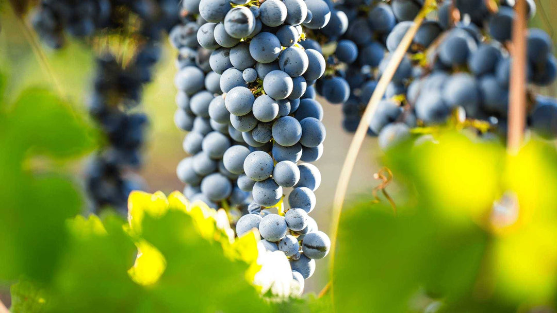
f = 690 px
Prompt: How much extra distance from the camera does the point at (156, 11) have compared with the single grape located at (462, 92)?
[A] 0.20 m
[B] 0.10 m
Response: [A] 0.20 m

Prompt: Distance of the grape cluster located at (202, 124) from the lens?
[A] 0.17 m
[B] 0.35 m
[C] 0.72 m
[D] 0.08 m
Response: [B] 0.35 m

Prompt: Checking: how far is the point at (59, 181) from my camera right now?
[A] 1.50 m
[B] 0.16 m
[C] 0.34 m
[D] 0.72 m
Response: [B] 0.16 m

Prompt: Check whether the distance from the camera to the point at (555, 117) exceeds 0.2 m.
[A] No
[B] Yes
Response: [B] Yes

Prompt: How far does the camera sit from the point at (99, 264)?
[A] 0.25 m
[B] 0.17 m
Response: [B] 0.17 m

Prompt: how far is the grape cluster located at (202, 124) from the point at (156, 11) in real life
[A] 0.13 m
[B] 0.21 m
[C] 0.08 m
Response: [A] 0.13 m

